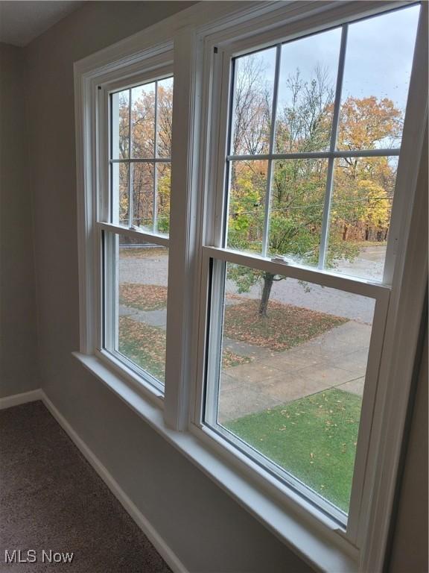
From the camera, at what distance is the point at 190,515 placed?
1.61 m

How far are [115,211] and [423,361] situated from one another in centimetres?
166

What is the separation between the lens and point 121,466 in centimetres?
209

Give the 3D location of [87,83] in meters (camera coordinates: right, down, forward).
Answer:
(-0.61, -0.97, 1.97)

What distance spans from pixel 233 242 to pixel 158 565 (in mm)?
1416

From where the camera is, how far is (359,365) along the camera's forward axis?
1.09m

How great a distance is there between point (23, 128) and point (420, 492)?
282cm

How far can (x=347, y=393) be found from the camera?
113cm

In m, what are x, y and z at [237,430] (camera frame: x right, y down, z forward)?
(0.09, 0.52, 1.50)

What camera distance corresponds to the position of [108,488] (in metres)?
2.19

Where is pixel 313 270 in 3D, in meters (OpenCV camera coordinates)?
(0.28, -0.04, 1.15)

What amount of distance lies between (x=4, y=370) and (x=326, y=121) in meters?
2.75

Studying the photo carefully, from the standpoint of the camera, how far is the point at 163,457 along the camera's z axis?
1.74 metres

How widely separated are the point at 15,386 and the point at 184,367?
1974mm

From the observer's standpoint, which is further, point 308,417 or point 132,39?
point 132,39

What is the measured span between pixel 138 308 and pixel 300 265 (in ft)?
3.39

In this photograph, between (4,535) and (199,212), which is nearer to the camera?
(199,212)

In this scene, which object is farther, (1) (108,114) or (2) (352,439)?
(1) (108,114)

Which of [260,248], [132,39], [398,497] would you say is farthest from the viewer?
[132,39]

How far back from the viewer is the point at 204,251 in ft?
4.86

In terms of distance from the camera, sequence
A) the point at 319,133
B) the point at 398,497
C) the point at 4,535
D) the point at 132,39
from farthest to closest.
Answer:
the point at 4,535
the point at 132,39
the point at 319,133
the point at 398,497

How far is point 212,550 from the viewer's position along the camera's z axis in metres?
1.51

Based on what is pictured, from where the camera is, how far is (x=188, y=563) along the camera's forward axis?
65.3 inches
